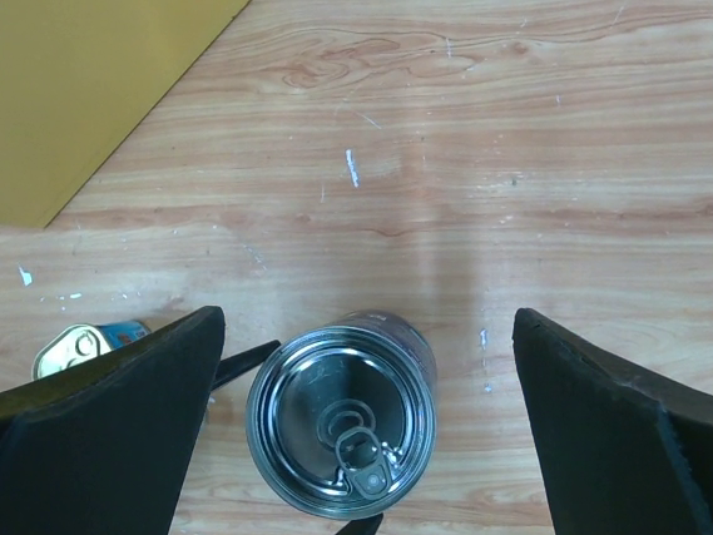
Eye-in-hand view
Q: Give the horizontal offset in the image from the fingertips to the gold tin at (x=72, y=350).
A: Left by 186 mm
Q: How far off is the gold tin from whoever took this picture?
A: 294 mm
